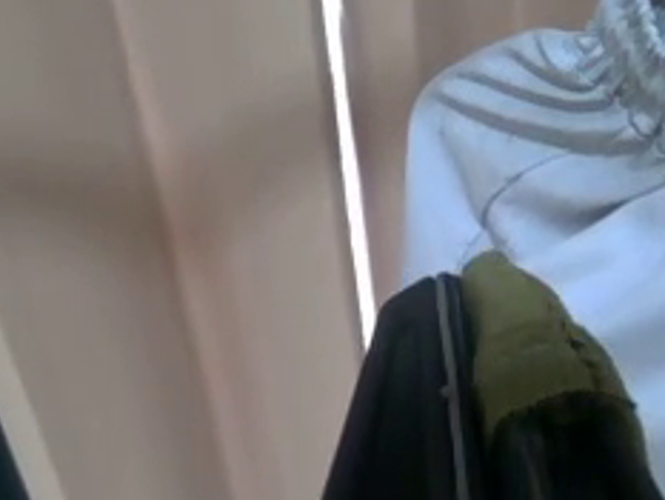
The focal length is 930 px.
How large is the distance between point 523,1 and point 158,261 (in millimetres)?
270

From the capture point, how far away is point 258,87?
1.839ft

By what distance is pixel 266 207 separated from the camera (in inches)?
23.28

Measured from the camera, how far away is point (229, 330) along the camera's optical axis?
2.094 feet

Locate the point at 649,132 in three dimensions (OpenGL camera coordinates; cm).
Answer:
(10.8, 4.0, -31.4)

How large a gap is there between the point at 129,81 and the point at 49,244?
0.11 metres

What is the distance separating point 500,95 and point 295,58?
213mm

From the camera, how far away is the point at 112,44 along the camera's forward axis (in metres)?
0.54

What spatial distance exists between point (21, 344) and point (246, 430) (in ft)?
0.55

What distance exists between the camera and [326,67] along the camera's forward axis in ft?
1.81

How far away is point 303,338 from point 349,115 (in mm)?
165

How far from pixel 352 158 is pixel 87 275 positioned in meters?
0.18

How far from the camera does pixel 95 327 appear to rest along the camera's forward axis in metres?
0.61

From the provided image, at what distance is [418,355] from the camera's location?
0.371 feet

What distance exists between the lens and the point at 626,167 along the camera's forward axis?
0.33 meters

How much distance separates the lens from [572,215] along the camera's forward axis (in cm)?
34.9

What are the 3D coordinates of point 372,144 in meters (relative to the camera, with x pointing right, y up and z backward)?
(0.024, 0.063, -0.570)

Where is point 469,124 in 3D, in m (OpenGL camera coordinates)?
(0.056, 0.051, -0.382)
